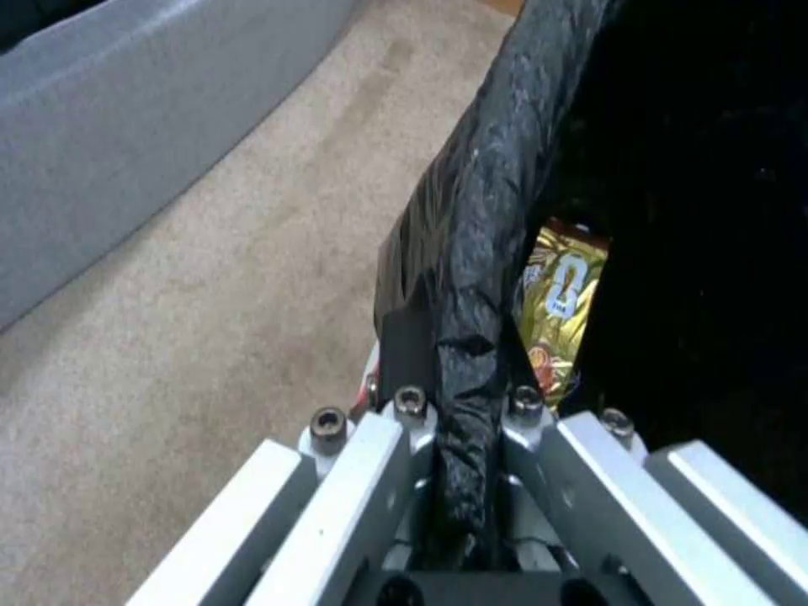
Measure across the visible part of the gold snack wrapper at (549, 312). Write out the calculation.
Physical size ~ 4.0 cm
Edges: (524, 305), (585, 323)
Size in the image = sqrt((585 - 524)**2 + (323 - 305)**2) = 64 px
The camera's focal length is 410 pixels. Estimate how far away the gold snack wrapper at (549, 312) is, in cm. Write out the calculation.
Distance = focal length * physical size / size in the image = 410 * 4.0 / 64 = 25.6 cm
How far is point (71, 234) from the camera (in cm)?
43.8
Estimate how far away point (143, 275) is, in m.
0.486
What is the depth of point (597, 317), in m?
0.265
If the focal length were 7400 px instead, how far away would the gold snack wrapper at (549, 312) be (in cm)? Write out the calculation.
Distance = focal length * physical size / size in the image = 7400 * 4.0 / 64 = 462.5 cm
